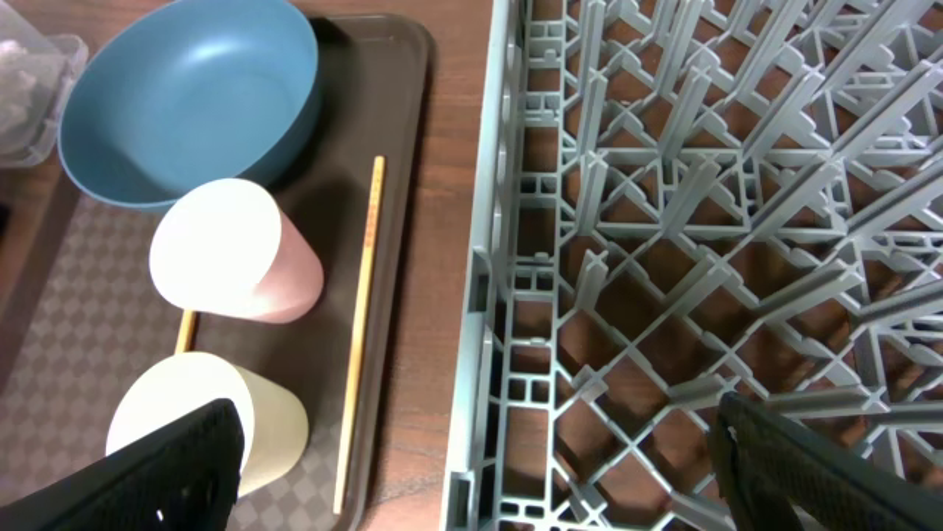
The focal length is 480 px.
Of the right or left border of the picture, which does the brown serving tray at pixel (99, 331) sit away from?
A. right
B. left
A. right
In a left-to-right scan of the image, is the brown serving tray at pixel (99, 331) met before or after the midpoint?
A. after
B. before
B. before
